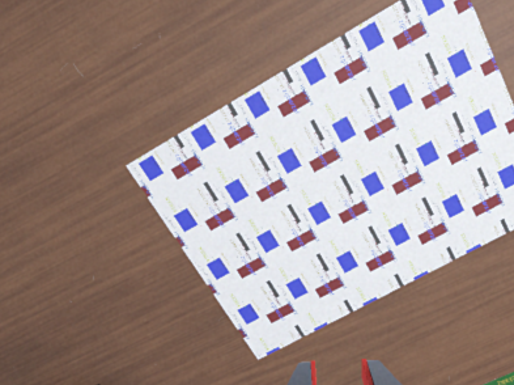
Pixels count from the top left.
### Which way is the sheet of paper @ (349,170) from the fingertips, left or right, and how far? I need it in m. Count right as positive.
+0.032

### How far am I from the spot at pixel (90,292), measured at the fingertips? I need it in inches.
13.6

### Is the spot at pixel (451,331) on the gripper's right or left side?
right

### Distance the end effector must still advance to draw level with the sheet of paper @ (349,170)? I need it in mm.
266

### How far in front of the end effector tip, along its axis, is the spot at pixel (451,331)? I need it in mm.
270

